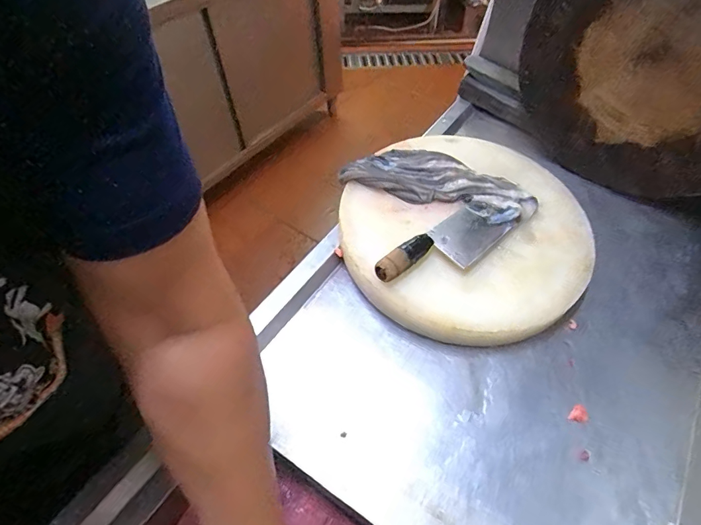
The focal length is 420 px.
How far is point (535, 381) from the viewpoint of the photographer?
1.736 ft

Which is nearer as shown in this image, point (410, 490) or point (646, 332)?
point (410, 490)

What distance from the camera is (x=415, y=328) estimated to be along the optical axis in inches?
22.22

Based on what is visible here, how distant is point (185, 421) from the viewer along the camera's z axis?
0.32m

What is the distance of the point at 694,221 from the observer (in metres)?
0.65

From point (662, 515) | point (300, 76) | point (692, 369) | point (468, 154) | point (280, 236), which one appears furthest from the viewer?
point (300, 76)

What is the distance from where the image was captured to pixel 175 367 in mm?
313

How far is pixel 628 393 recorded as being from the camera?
1.696 feet

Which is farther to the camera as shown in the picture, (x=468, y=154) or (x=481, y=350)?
(x=468, y=154)

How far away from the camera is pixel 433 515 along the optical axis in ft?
1.48

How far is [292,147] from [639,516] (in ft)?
6.72

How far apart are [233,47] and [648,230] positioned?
1771 millimetres

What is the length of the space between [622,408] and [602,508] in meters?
0.12

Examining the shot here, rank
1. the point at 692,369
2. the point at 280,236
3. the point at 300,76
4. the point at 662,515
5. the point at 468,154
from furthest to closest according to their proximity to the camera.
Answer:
the point at 300,76, the point at 280,236, the point at 468,154, the point at 692,369, the point at 662,515

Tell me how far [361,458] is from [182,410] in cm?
24.8

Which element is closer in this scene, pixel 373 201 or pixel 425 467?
pixel 425 467

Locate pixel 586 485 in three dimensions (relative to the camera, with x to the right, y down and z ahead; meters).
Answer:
(0.271, 0.256, 0.460)

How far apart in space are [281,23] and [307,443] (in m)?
1.80

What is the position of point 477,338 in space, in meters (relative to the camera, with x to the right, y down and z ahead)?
(0.168, 0.100, 0.538)

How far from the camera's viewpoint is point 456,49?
8.189 feet

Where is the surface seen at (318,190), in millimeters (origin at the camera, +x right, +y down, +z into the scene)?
(-148, -343, 1981)

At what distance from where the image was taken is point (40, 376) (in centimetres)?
27.0

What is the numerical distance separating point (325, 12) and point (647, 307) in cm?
172.8
